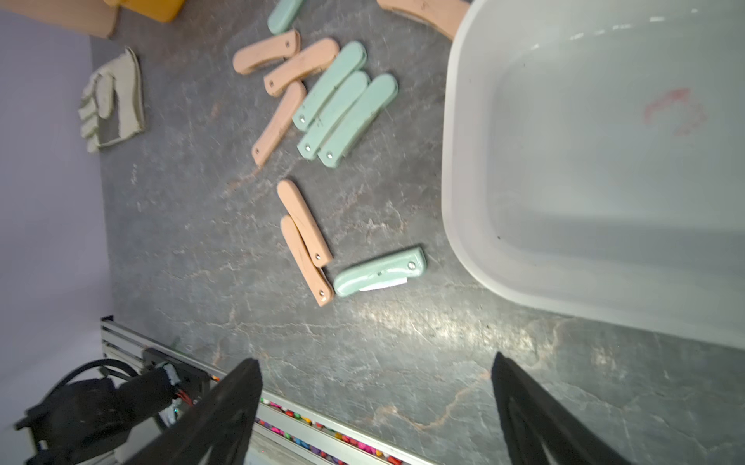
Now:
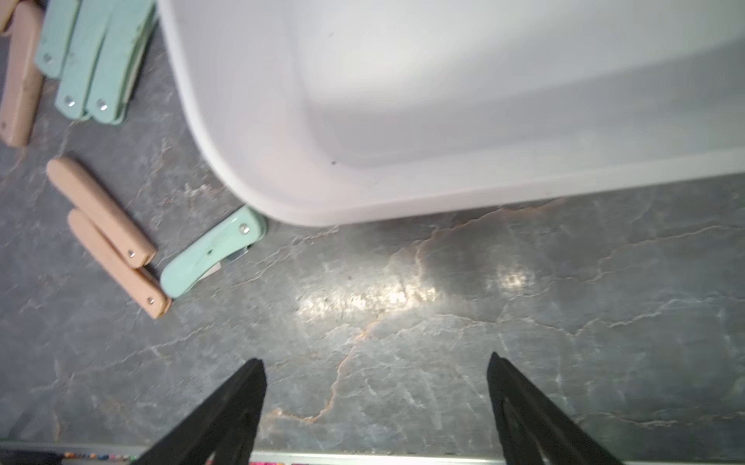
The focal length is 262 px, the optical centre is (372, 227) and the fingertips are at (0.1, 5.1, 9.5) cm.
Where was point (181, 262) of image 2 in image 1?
[354, 274]
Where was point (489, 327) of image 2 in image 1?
[614, 411]
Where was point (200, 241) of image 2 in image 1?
[373, 263]
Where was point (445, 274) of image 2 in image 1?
[579, 351]
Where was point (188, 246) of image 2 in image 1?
[360, 263]
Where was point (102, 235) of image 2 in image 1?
[301, 237]
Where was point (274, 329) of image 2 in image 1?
[409, 344]
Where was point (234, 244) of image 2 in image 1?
[400, 273]
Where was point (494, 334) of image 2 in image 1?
[618, 419]
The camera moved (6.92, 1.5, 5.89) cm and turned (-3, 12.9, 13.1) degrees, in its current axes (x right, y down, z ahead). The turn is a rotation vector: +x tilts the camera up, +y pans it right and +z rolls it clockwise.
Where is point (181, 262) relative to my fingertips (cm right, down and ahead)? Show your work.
In image 1: (354, 274)
Lens distortion: small
Without the rotation = (354, 274) rotated by (3, -12.9, -13.1) degrees = (304, 271)
Disparity in x = 304 - 181 = 123 px
Pixels from centre = 304 - 372 = -68 px
Depth = (focal length * move right - pixels from centre * move ahead) / disparity = (262 * 6.92 - (-68) * 5.89) / 123 = (1813.04 - (-400.52)) / 123 = 2213.56 / 123 = 18.0 cm
Right of the camera: about -13.2 cm
Down from the camera: about 2.2 cm
From the fingertips = (right, down, depth) - fingertips = (-13.2, 2.2, 18.0) - (0.1, 5.1, 9.5) = (-13.3, -2.9, 8.5) cm
Between the fingers? no
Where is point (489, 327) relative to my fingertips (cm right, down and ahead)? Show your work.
In image 1: (614, 411)
Lens distortion: small
Without the rotation = (614, 411) rotated by (3, -12.9, -13.1) degrees = (544, 322)
Disparity in x = 544 - 489 = 55 px
Pixels from centre = 544 - 372 = 172 px
Depth = (focal length * move right - pixels from centre * move ahead) / disparity = (262 * 6.92 - 172 * 5.89) / 55 = (1813.04 - 1013.08) / 55 = 799.96 / 55 = 14.5 cm
Right of the camera: about 6.5 cm
Down from the camera: about 5.2 cm
From the fingertips = (right, down, depth) - fingertips = (6.5, 5.2, 14.5) - (0.1, 5.1, 9.5) = (6.4, 0.1, 5.0) cm
Between the fingers? no
